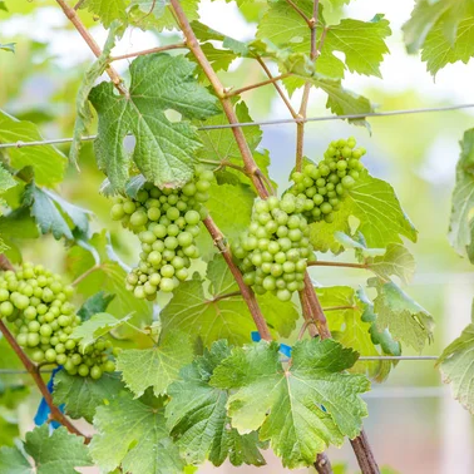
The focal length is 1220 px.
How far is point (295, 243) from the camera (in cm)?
96.2
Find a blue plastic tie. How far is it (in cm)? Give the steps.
Location: (47, 408)
Edge pixels: (50, 431), (59, 365)
Size in pixels = sqrt((59 - 50)^2 + (431 - 365)^2) = 67 px
Actual size ≈ 6.3 cm
Depth = focal length * actual size / size in pixels = 1220 * 6.3 / 67 = 114.7 cm
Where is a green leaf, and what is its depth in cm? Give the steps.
Location: (295, 396)
Edge pixels: (211, 379), (366, 413)
Size in pixels = sqrt((366 - 211)^2 + (413 - 379)^2) = 159 px
Actual size ≈ 12.3 cm
Depth = focal length * actual size / size in pixels = 1220 * 12.3 / 159 = 94.4 cm
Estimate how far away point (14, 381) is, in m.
1.422
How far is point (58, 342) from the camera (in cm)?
106.7
